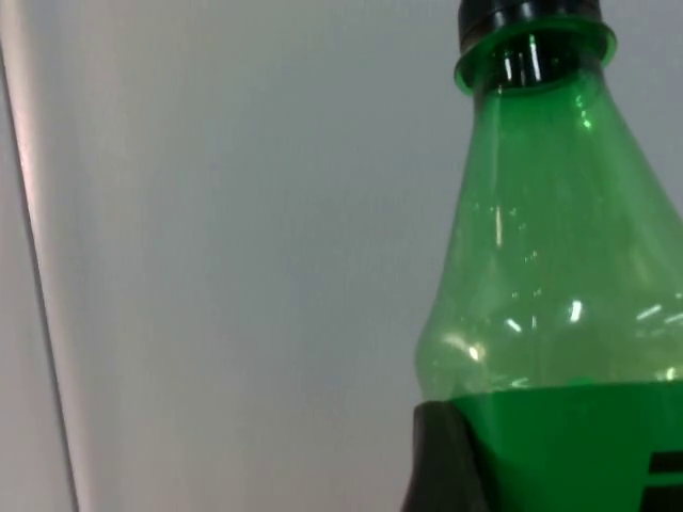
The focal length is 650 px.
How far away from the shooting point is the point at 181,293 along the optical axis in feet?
0.869

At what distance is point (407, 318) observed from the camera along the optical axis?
230 millimetres

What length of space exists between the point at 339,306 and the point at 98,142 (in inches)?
5.04

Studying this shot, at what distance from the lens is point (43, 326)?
0.293m

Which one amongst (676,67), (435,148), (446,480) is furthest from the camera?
(435,148)

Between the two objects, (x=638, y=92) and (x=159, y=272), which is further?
(x=159, y=272)

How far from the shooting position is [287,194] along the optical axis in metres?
0.246

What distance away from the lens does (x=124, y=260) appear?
275 mm

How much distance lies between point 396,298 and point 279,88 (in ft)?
0.298

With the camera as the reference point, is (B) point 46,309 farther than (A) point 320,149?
Yes

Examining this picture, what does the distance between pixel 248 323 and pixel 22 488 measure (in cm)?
14.8

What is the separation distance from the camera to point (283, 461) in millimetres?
253

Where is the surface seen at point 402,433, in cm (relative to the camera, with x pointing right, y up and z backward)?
(2.2, -5.7, -23.4)

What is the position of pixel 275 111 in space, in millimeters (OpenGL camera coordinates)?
(-24, 62, -246)

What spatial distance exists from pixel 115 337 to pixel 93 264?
0.109 ft

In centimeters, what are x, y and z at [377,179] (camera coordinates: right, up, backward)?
(1.3, 3.4, -23.2)

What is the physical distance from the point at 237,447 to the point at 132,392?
0.054 m

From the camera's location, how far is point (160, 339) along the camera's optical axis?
0.270 meters

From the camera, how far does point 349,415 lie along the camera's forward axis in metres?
0.241

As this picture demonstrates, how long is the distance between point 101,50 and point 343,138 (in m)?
0.119

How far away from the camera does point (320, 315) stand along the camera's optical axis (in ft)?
0.797

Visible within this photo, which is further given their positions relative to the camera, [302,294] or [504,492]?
[302,294]

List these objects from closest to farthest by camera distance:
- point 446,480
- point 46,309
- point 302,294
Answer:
point 446,480, point 302,294, point 46,309
